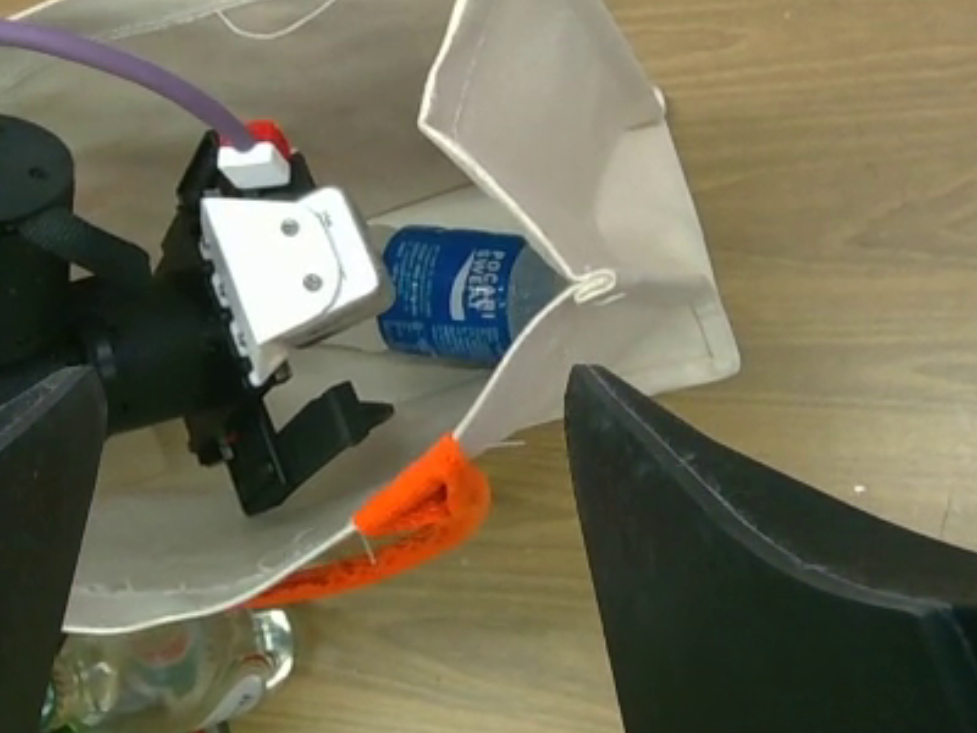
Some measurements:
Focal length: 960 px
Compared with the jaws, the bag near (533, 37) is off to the right.
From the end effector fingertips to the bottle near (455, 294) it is 0.300 metres.
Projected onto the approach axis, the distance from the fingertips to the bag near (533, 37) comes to 0.168 metres.
